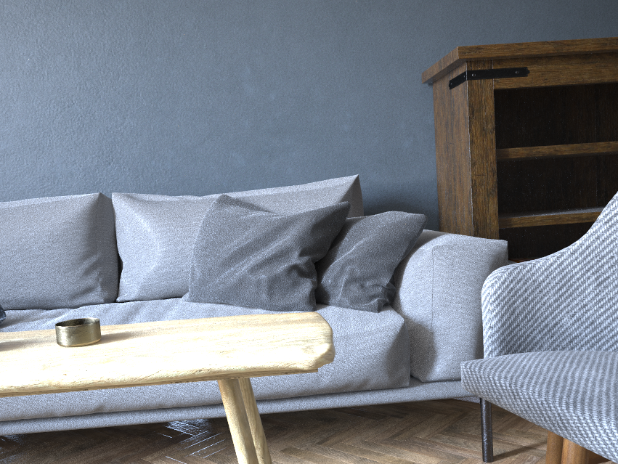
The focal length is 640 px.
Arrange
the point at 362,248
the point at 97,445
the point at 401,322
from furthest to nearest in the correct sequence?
the point at 97,445 → the point at 362,248 → the point at 401,322

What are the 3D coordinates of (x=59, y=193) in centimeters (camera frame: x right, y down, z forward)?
(-96, -15, 245)

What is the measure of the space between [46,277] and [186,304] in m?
0.49

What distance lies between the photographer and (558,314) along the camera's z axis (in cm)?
127

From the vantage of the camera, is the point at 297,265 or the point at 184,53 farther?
the point at 184,53

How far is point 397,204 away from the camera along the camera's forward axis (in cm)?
256

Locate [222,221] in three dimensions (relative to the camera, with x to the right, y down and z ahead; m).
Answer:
(-0.27, -0.03, 1.98)

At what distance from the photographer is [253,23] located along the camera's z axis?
2473 mm

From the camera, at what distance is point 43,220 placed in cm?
211

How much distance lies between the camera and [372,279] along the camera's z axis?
179cm

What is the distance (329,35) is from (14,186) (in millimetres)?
1335

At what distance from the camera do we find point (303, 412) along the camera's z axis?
2.17 m

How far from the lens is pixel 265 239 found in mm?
1850

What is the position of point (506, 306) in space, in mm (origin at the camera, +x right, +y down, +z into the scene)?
(384, 146, 1262)

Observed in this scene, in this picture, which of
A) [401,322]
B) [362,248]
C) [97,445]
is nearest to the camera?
[401,322]

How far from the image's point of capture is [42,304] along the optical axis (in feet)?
6.91

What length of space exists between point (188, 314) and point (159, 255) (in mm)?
353

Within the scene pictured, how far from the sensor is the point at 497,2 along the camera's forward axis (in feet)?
8.35

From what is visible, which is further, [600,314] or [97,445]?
[97,445]

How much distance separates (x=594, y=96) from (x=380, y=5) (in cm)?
90

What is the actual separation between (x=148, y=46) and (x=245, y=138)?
50 centimetres

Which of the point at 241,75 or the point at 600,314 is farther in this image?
the point at 241,75

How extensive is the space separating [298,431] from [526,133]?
4.71 feet
